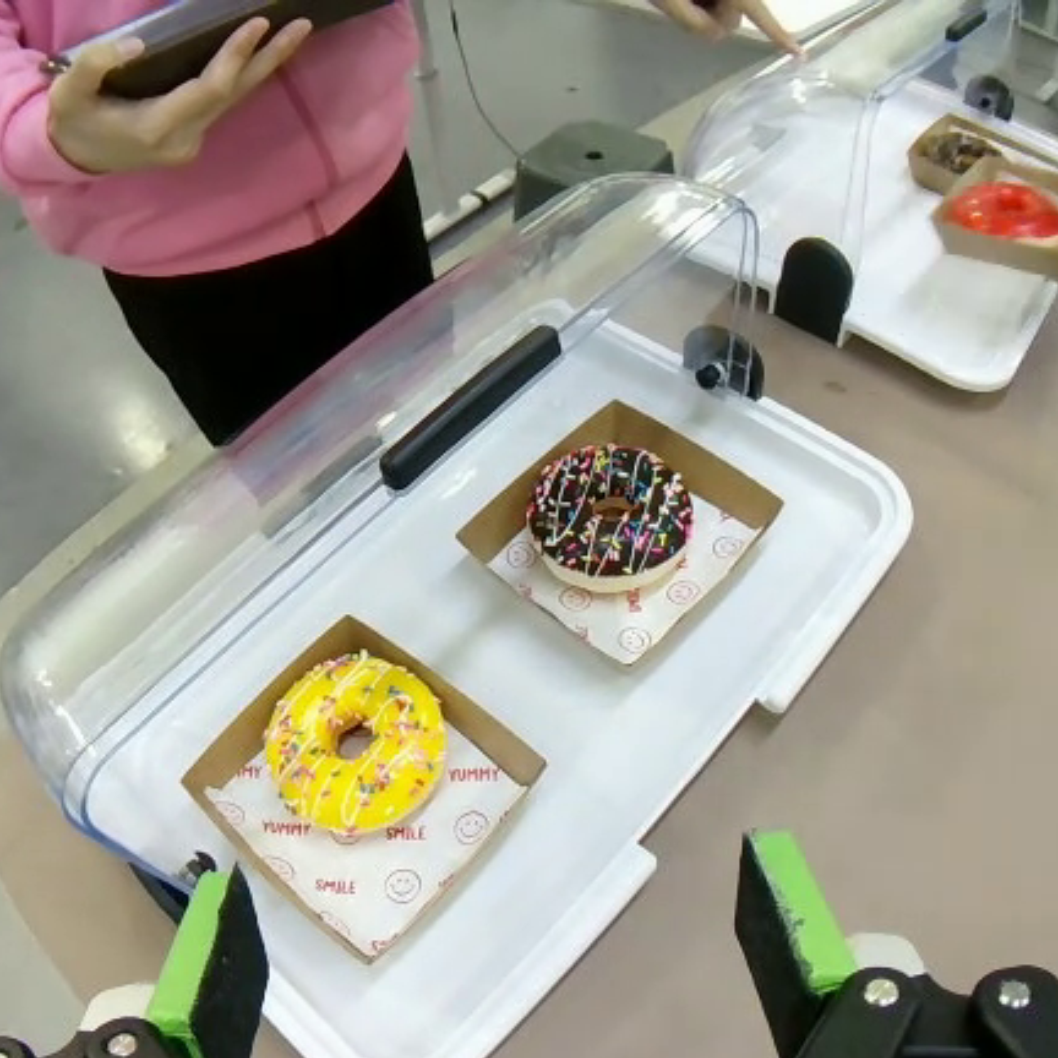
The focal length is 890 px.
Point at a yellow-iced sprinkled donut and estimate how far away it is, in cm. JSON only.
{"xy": [366, 794], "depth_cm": 42.2}
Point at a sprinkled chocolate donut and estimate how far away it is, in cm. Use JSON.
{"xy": [606, 508], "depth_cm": 48.7}
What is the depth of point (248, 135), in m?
0.602
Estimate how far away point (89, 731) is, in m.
0.302
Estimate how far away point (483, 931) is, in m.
0.407
